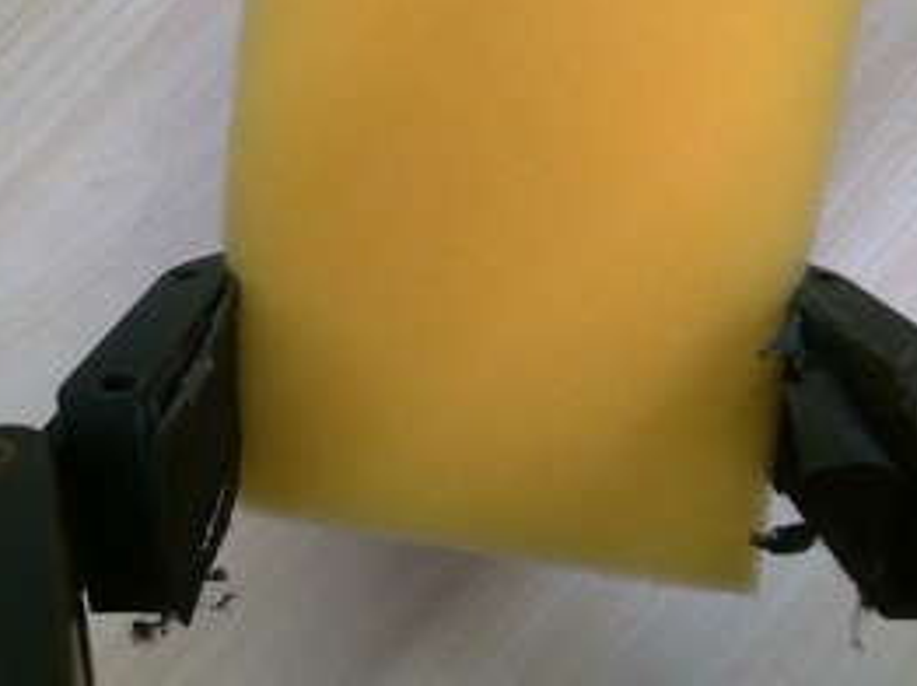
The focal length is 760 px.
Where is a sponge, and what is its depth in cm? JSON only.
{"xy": [547, 29], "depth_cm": 8.2}
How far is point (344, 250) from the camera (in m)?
0.09
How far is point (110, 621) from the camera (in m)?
0.16
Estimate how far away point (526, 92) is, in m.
0.08
